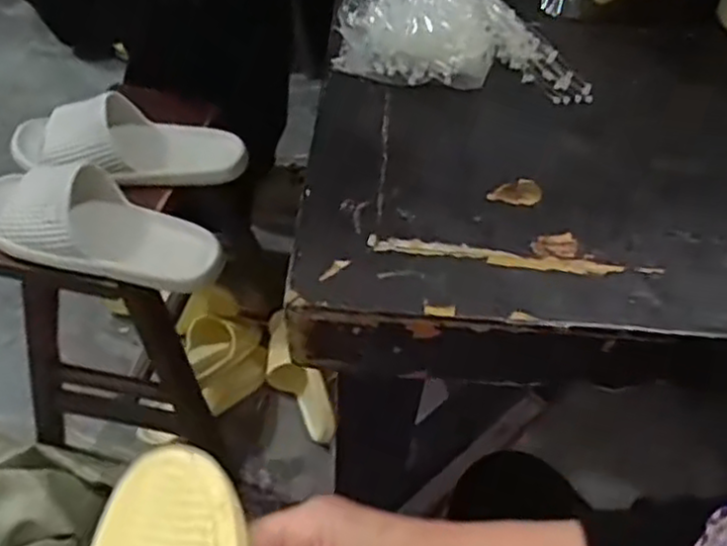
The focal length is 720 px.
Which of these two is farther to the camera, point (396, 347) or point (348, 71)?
point (348, 71)

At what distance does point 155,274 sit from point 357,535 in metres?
0.535

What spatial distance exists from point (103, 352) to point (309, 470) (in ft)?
1.559

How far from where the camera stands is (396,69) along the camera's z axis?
0.460 meters

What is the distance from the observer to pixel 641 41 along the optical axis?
0.520 metres

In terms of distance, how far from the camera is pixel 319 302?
13.92 inches

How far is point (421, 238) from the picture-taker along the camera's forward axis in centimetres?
38.3

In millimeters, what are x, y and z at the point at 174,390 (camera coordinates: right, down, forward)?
(-273, 170, 1063)

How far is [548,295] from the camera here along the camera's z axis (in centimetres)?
36.6

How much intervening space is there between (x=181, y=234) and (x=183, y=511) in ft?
1.749

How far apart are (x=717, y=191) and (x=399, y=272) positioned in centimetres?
19.9

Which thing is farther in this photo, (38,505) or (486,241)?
(38,505)

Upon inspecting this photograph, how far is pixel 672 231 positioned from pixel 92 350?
4.004ft

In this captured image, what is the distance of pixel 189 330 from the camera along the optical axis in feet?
4.387

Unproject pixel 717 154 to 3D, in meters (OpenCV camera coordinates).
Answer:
(0.218, -0.073, 0.436)

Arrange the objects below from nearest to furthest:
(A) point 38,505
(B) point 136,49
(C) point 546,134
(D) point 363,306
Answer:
(D) point 363,306 < (C) point 546,134 < (A) point 38,505 < (B) point 136,49

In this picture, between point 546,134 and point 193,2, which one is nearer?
point 546,134

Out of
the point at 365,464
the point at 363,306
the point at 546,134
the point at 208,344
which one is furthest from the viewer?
the point at 208,344

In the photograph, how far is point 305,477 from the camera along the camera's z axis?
4.032 ft

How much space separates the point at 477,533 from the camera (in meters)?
0.358

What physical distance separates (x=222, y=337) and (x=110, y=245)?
0.556 meters

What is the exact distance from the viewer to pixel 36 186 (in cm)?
81.6

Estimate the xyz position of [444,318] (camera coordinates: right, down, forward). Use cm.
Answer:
(4.0, 2.2, 35.3)
